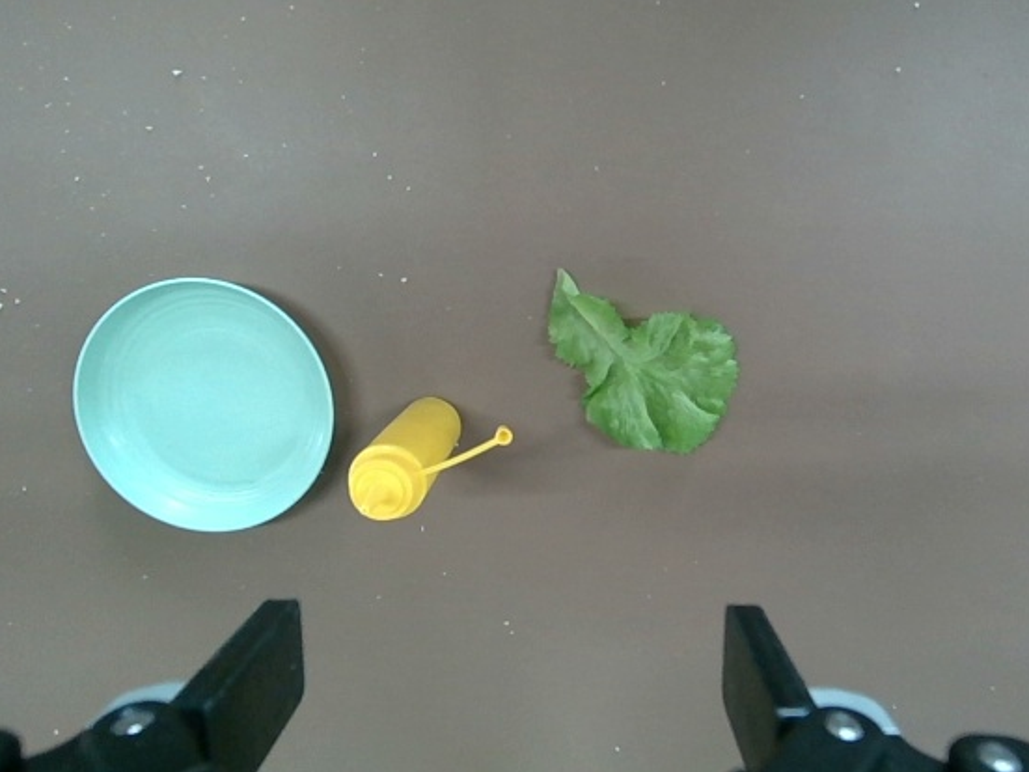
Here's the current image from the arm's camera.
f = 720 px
For a robot that picked up the yellow squeeze bottle, which way would it carry it to reach the green lettuce leaf, left or right in the frame? -> right
What horizontal direction, left or right, takes the green lettuce leaf to the blue plate at <204, 411> in this picture? -> left
Is a finger opening of 100 mm wide enough for the blue plate at <204, 411>? -> no
